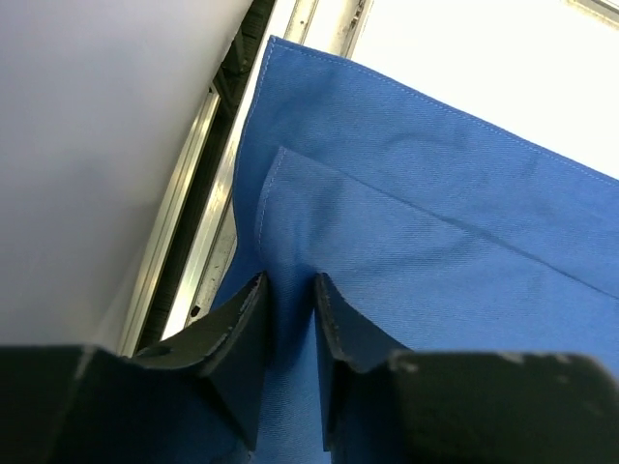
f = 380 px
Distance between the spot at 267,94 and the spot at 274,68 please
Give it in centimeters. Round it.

1 centimeter

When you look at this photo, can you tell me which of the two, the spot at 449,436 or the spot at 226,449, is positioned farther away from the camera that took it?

The spot at 226,449

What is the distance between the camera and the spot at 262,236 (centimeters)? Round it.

14 centimeters

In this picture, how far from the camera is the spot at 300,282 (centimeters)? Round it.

14 centimeters

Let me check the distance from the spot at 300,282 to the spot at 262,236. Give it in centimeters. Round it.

2 centimeters

